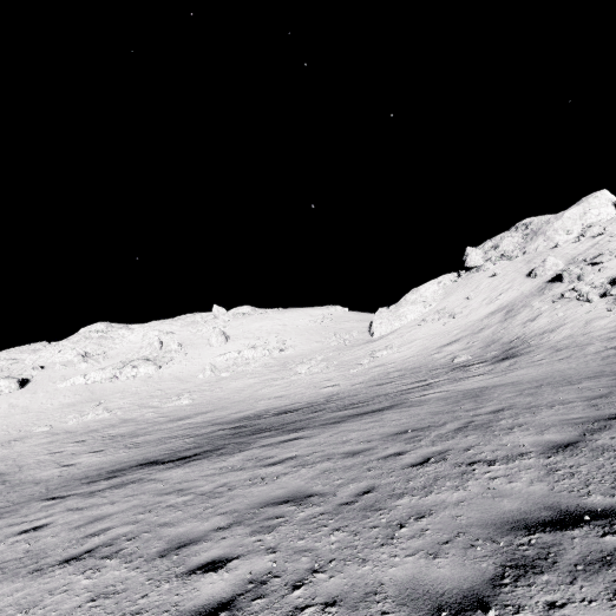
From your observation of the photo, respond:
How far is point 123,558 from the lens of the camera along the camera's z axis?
5.44m

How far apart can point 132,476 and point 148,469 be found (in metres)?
0.70

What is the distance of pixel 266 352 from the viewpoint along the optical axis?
49.7 metres

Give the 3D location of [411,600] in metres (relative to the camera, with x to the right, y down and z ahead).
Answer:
(0.80, 2.28, 2.76)

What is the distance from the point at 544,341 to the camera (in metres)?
24.5

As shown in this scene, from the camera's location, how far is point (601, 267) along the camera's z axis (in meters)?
30.7

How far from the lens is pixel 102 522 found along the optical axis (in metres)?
7.82

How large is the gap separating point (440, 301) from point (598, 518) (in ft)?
159

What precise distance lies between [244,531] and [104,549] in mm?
2697

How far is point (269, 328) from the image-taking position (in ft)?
196

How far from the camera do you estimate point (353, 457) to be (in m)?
7.94

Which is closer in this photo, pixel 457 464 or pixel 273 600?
pixel 273 600

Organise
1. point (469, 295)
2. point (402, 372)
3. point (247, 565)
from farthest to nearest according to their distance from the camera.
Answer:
point (469, 295) → point (402, 372) → point (247, 565)

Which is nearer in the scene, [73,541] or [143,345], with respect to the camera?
[73,541]

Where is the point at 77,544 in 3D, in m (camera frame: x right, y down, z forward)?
(-4.11, 4.27, 6.80)

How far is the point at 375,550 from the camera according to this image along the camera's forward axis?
366cm

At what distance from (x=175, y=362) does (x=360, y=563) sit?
5148 cm

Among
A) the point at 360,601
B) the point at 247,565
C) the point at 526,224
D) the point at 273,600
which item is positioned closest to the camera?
the point at 360,601

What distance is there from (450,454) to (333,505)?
93.6 inches

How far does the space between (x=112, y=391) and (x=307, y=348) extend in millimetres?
23404

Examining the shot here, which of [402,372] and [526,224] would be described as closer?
[402,372]

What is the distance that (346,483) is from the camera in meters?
6.22

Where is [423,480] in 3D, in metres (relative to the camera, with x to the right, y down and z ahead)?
(1.71, 2.58, 5.36)
